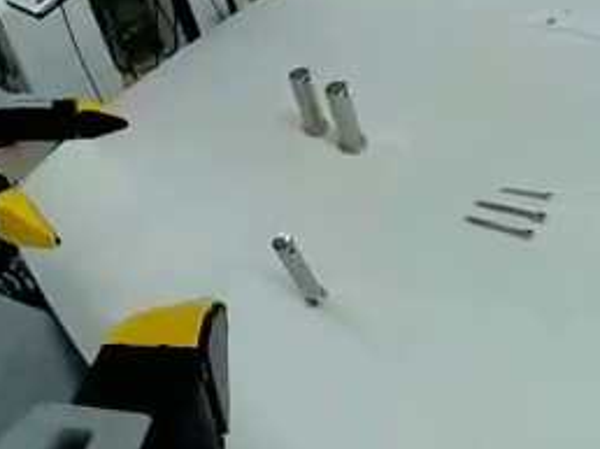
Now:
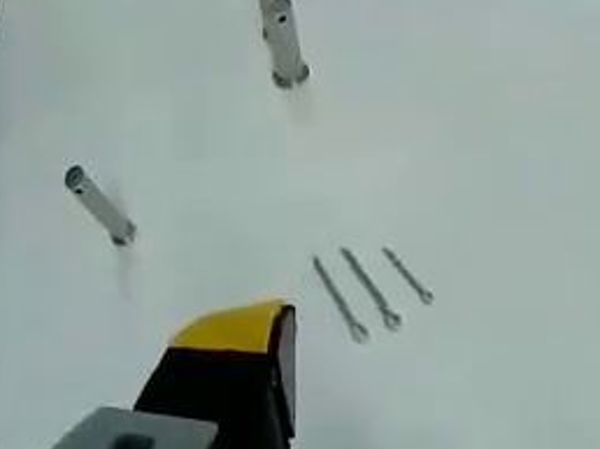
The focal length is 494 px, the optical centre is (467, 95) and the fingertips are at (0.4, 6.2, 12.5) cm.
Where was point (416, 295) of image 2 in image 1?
[540, 199]
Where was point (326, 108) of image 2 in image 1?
[392, 147]
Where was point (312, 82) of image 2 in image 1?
[368, 140]
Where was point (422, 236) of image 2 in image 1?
[515, 171]
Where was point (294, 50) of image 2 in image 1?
[353, 120]
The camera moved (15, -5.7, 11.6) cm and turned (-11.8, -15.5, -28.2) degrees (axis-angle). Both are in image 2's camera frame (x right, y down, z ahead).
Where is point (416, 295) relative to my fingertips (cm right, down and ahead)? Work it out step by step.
Same point in image 1: (540, 199)
Lens distortion: significant, but it mostly cancels in the depth
With the camera's turn undone = (540, 199) rotated by (11.8, 15.5, 28.2) degrees = (639, 159)
Parallax in x = 639 - 416 = 223 px
Pixels from centre = 639 - 467 = 172 px
Depth = (focal length · move right - pixels from centre · move ahead) / parallax = (494 · 15 - 172 · 11.6) / 223 = (7410 - 1995.2) / 223 = 5414.8 / 223 = 24.3 cm
Right of the camera ≈ -2.7 cm
Down from the camera ≈ 10.5 cm
From the fingertips = (right, down, depth) - fingertips = (-2.7, 10.5, 24.3) - (0.4, 6.2, 12.5) = (-3.1, 4.3, 11.8) cm
Between the fingers? no
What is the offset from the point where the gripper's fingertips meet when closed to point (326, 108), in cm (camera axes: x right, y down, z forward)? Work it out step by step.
Same point in image 1: (392, 147)
Lens distortion: small
With the camera's turn undone = (392, 147) rotated by (11.8, 15.5, 28.2) degrees = (531, 39)
Parallax in x = 531 - 326 = 205 px
Pixels from centre = 531 - 467 = 64 px
Depth = (focal length · move right - pixels from centre · move ahead) / parallax = (494 · 15 - 64 · 11.6) / 205 = (7410 - 742.4) / 205 = 6667.6 / 205 = 32.5 cm
Right of the camera ≈ -9.5 cm
Down from the camera ≈ 0.9 cm
From the fingertips = (right, down, depth) - fingertips = (-9.5, 0.9, 32.5) - (0.4, 6.2, 12.5) = (-9.9, -5.3, 20.0) cm
Between the fingers? no
